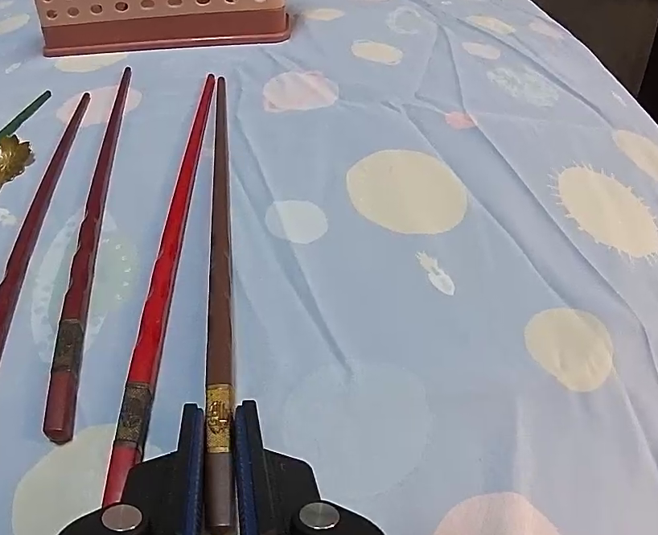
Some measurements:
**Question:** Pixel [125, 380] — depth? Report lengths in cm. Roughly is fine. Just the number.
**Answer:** 13

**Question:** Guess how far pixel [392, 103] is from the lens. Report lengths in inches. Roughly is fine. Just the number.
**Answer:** 10

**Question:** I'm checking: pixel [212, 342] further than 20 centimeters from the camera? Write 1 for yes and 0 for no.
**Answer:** 0

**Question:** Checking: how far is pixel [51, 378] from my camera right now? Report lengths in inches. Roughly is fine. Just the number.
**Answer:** 5

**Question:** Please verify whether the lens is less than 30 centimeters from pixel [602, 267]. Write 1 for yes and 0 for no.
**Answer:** 1

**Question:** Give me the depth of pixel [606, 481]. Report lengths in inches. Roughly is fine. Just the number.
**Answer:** 5

